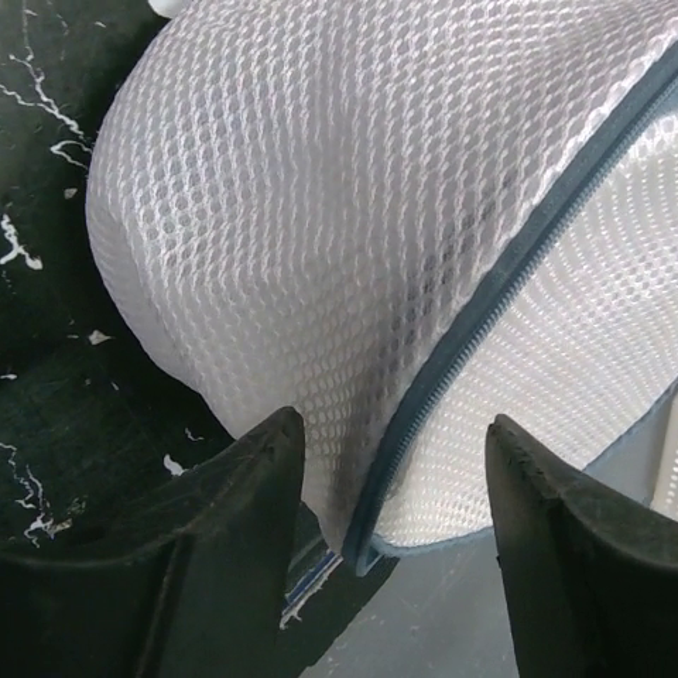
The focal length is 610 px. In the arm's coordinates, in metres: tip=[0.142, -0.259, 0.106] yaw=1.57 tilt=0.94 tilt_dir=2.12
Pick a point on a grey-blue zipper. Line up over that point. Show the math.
Grey-blue zipper: pixel (647, 99)
Spot straight below the gripper: (391, 417)
Offset right in the picture: about 0.022 m
Offset up in the picture: about 0.073 m
Picture right, in the arm's axes = (cos(yaw), sin(yaw)) = (cos(1.57), sin(1.57)) = (0.001, 1.000)
Picture up, in the arm's axes = (-sin(yaw), cos(yaw)) = (-1.000, 0.001)
Move = offset right * picture right + offset up * picture up = 0.022 * (0.001, 1.000) + 0.073 * (-1.000, 0.001) = (-0.073, 0.022) m
New position = tip + move = (0.142, -0.259) + (-0.073, 0.022) = (0.069, -0.237) m
Distance to move = sqrt((-0.073)^2 + 0.022^2) = 0.076 m
Lined up before the move (within 0.02 m)? 0.076 >= 0.02, so no
